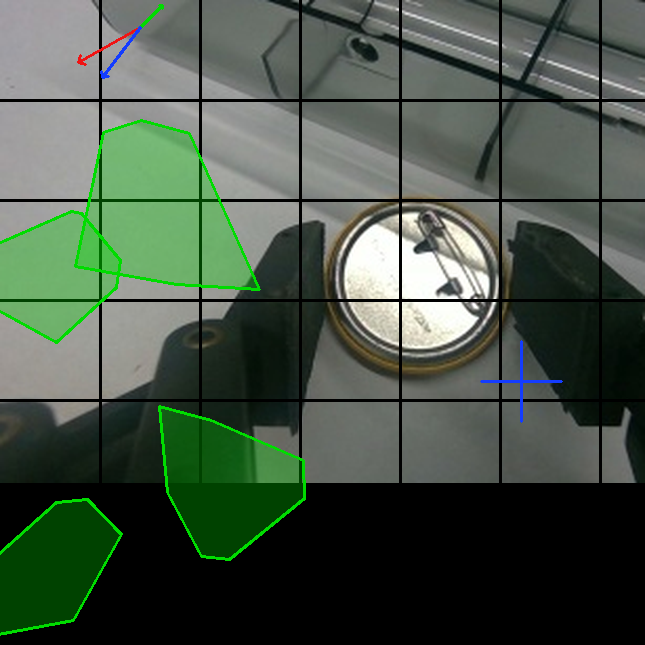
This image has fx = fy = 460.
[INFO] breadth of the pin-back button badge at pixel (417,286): 3.8 centimetres
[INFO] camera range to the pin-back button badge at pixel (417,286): 9.6 centimetres
